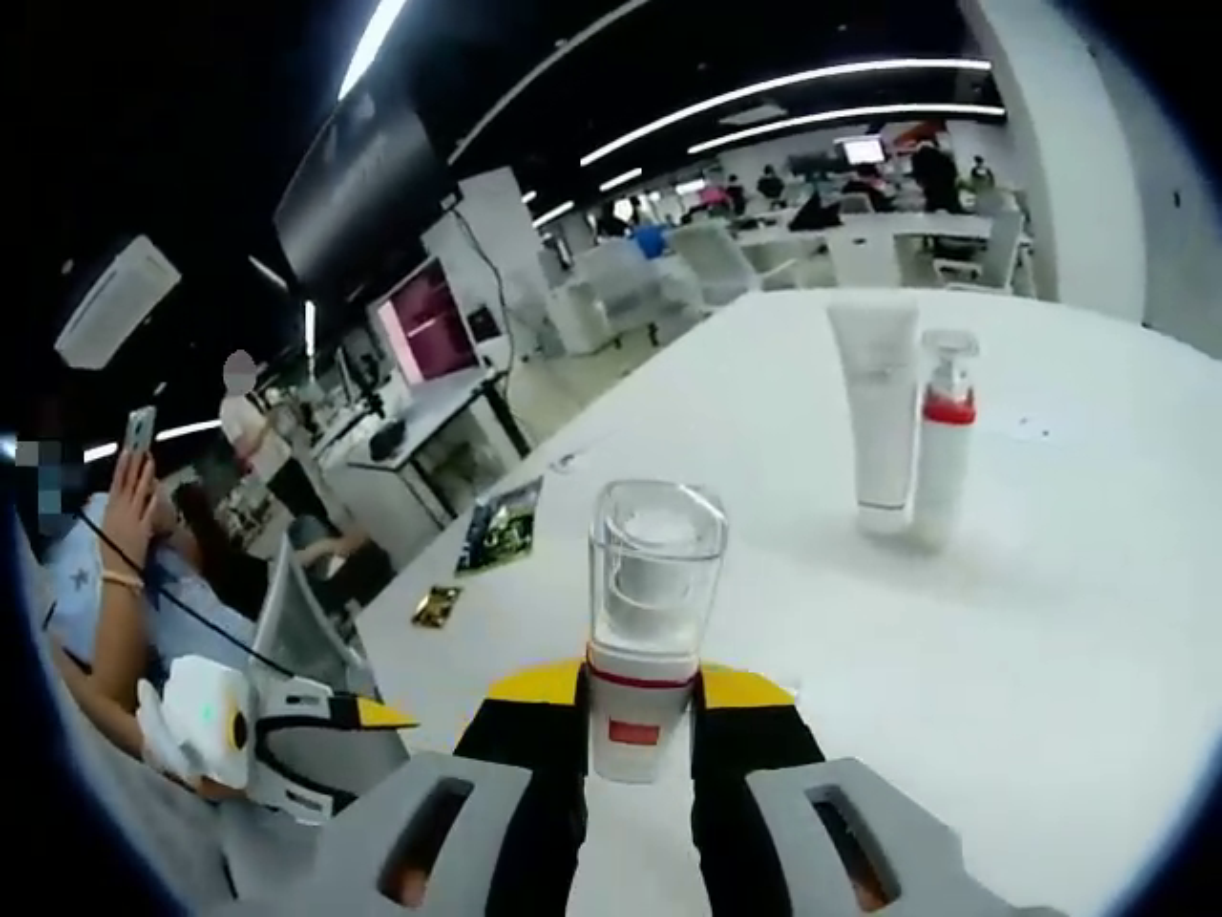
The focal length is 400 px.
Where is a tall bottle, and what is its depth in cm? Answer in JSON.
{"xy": [652, 621], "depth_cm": 8.3}
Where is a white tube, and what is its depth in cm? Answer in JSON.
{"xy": [875, 407], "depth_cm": 22.6}
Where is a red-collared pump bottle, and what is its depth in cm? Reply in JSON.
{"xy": [940, 438], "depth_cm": 20.1}
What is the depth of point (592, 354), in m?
3.618
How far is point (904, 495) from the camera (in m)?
0.256
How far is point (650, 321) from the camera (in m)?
2.540
